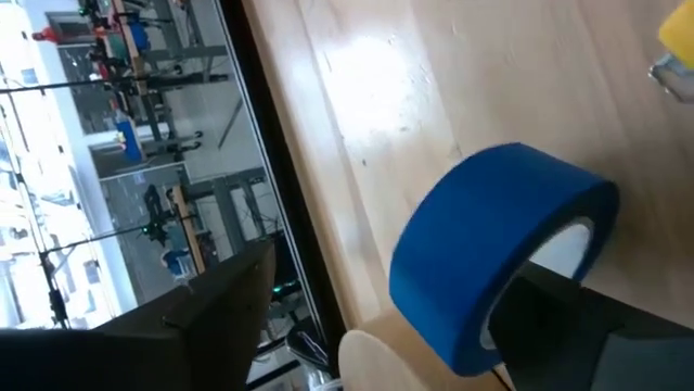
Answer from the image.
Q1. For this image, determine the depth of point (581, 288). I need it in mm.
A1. Approx. 72 mm.

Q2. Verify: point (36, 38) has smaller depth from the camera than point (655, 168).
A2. No.

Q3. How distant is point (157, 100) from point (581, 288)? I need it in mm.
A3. Approx. 3865 mm.

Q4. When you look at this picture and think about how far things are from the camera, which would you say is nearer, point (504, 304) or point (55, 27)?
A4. Point (504, 304).

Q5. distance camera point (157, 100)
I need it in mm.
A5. Approx. 3317 mm.

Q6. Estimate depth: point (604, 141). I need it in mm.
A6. Approx. 95 mm.

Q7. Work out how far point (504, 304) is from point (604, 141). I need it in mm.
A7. Approx. 52 mm.

